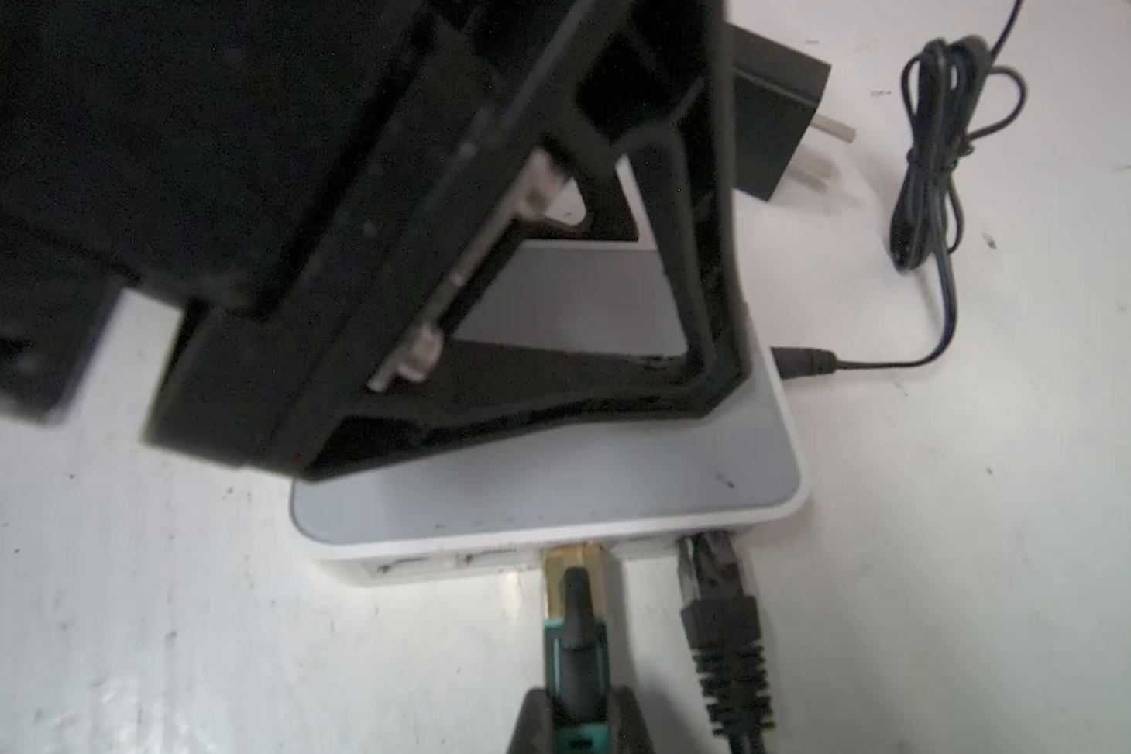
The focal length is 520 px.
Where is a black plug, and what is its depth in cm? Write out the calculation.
Pixel: (720, 600)
Edges: (687, 640), (760, 627)
Size in pixels = √((760 − 687)² + (640 − 627)²) = 74 px
Real size ≈ 1.4 cm
Depth = focal length × real size ÷ size in pixels = 520 × 1.4 ÷ 74 = 9.8 cm
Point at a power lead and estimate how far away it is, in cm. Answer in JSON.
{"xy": [803, 360], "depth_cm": 14.2}
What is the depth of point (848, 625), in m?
0.119
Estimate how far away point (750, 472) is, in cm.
10.6
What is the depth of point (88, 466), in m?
0.109
